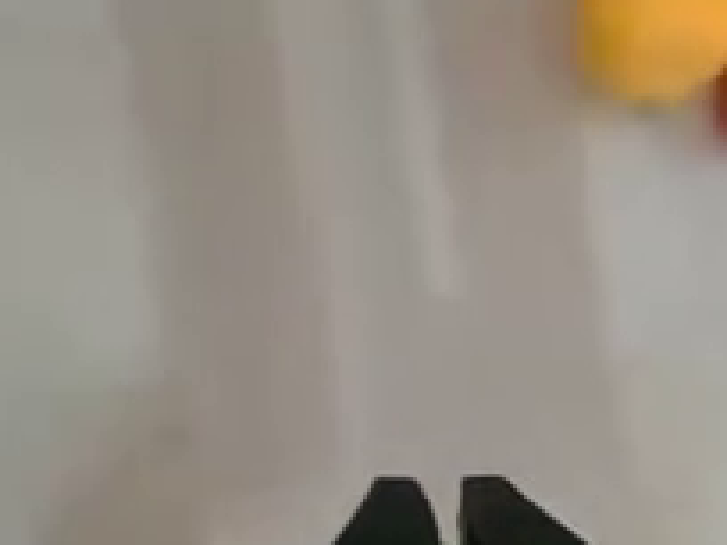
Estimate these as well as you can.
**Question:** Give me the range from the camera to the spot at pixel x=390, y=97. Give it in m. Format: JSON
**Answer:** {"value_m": 0.367}

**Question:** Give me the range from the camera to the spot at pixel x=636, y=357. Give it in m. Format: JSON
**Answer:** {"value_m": 0.383}

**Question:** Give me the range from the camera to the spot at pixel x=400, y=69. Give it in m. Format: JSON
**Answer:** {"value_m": 0.369}

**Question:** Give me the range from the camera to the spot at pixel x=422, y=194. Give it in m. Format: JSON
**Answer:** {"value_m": 0.367}

